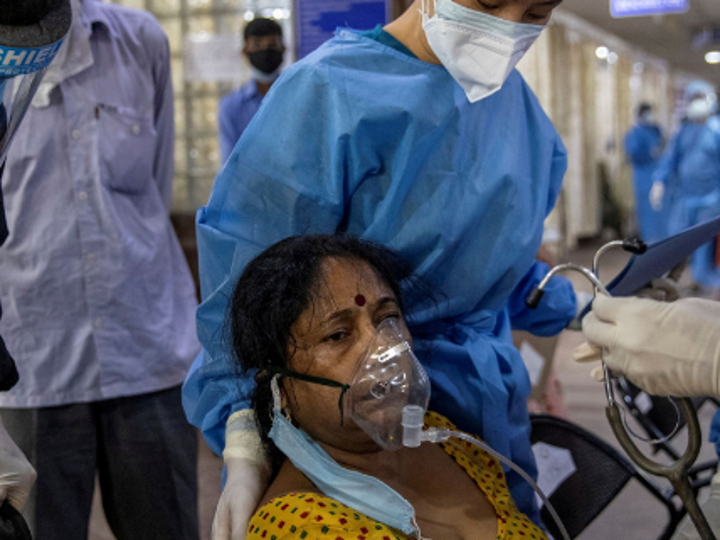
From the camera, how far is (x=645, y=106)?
1018 cm

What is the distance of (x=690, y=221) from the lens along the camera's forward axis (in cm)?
738

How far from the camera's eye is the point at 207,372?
153 cm

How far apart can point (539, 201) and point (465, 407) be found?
0.37m

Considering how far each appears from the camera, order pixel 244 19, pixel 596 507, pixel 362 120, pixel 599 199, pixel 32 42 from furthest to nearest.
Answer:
1. pixel 599 199
2. pixel 244 19
3. pixel 596 507
4. pixel 362 120
5. pixel 32 42

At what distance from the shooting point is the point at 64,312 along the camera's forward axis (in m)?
2.10

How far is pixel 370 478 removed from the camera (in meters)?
1.40

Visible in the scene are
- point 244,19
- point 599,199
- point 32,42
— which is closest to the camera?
point 32,42

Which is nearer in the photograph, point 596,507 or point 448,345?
point 448,345

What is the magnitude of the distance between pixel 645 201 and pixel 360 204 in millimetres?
8868

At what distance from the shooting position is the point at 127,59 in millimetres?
2224

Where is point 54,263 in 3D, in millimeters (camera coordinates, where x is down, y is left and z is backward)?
(-15, 655, -2084)

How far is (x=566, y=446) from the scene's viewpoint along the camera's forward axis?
1.99 metres

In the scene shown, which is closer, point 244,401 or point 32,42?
point 32,42

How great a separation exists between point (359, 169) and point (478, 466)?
0.52m

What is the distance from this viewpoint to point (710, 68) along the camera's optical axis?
18.1 meters

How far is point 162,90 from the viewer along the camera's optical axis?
2376 mm

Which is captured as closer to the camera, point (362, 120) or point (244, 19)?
point (362, 120)

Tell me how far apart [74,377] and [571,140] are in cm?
1016

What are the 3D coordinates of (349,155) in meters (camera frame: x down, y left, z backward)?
(-0.17, 0.02, -1.46)

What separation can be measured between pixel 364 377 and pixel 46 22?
639 mm

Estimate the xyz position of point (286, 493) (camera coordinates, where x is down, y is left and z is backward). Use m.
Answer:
(0.32, 0.10, -1.40)

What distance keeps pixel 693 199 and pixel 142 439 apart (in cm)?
618
